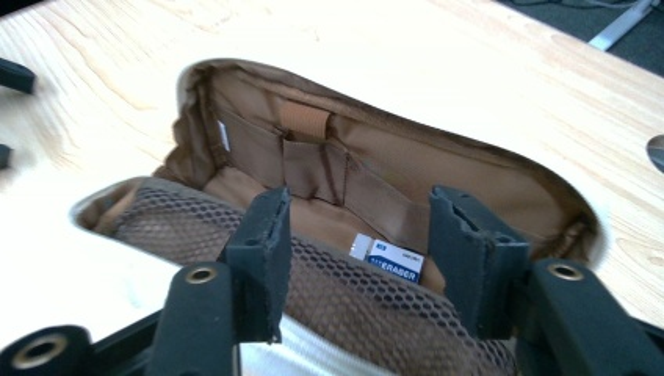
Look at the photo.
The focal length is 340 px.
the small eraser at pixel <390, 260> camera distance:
20.0 centimeters.
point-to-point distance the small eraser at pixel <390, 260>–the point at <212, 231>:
10.2 centimeters.
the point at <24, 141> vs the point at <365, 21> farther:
The point at <365, 21>.
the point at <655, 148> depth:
26.6 centimeters.
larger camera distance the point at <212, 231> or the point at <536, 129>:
The point at <536, 129>.
